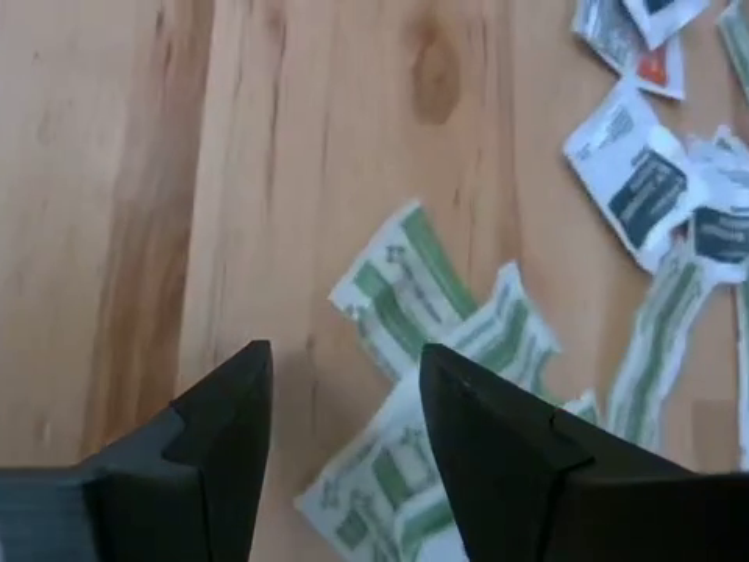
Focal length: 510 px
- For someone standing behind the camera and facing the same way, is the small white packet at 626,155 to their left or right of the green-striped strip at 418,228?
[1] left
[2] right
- [2]
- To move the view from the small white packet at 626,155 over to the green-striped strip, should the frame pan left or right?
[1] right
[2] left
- [2]
